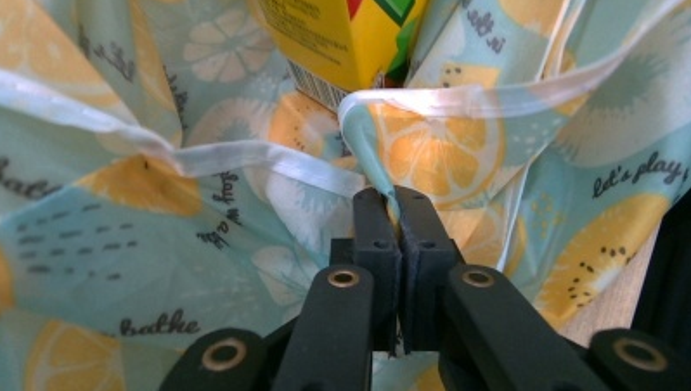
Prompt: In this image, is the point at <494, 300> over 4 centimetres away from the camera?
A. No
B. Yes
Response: B

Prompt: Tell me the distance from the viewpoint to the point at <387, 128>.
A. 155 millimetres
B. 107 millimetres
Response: B

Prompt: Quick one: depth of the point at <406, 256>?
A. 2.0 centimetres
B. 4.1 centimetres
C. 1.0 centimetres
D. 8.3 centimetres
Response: D

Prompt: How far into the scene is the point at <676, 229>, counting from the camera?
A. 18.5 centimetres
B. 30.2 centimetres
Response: A

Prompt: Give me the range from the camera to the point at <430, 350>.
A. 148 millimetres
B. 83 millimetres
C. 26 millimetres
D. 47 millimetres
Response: B

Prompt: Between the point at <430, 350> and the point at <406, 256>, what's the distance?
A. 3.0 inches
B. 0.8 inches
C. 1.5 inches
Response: B

